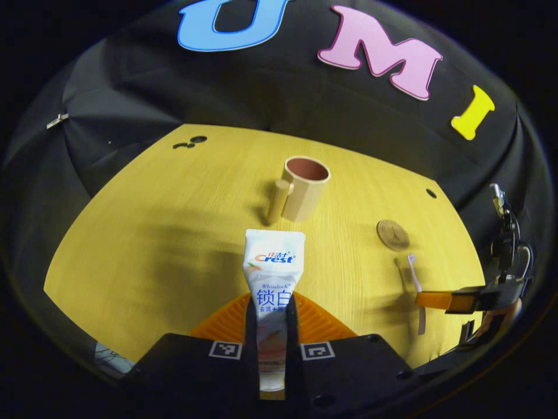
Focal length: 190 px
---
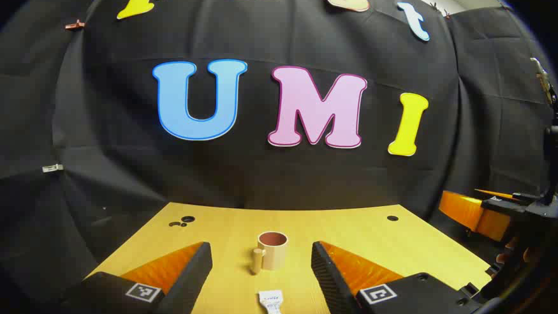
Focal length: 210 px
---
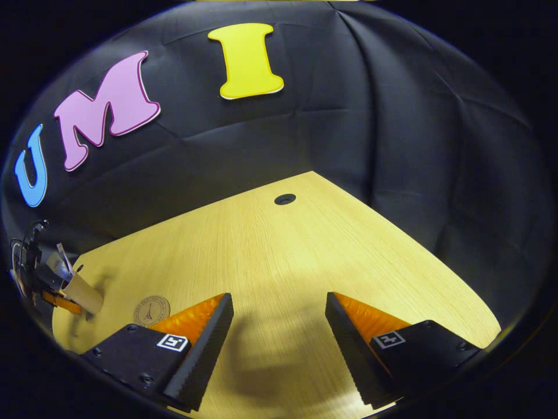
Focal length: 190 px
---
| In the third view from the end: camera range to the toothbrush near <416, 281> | 10 in. |
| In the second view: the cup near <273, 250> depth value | 19 in. |
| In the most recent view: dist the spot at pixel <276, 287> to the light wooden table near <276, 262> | 2 in. |
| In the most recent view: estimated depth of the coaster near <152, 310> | 8 in. |
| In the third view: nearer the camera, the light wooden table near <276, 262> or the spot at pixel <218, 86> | The light wooden table near <276, 262>. |
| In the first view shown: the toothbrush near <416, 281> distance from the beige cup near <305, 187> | 12 in. |
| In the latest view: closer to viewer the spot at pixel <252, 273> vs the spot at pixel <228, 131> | The spot at pixel <252, 273>. |
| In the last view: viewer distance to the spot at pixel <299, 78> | 15 in. |
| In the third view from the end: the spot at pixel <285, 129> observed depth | 22 in. |
